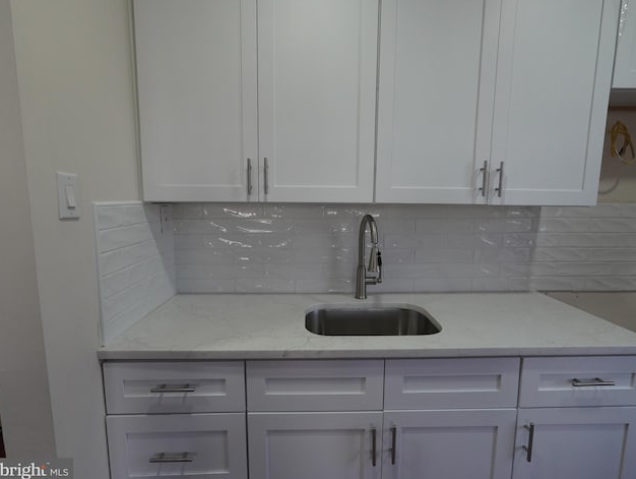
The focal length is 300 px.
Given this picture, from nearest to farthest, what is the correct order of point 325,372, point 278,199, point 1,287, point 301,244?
1. point 1,287
2. point 325,372
3. point 278,199
4. point 301,244

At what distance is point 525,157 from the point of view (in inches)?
47.5

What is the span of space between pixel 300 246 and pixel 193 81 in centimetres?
83

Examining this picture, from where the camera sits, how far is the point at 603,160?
5.01 ft

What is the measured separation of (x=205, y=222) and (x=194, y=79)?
2.06 ft

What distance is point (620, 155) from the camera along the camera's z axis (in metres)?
1.51

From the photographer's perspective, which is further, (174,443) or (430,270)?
(430,270)

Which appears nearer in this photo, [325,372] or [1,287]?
[1,287]

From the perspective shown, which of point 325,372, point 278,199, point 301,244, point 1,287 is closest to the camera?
point 1,287

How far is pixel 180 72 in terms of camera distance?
112 cm

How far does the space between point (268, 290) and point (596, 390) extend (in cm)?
132

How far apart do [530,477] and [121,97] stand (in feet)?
6.38

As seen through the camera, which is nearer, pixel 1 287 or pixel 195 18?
pixel 1 287

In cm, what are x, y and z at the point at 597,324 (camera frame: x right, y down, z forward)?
(107, 33, 115)

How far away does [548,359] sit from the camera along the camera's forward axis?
1.00 m

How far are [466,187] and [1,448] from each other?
8.43 ft

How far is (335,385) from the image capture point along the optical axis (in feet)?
3.28

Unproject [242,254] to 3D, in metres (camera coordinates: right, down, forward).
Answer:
(-0.38, 0.08, 1.51)

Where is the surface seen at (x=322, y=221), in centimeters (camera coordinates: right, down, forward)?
(2, -9, 151)

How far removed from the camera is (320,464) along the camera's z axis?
3.34ft

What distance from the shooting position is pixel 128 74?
1105 millimetres

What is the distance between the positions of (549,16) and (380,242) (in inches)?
42.8

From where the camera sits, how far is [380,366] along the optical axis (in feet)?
3.24
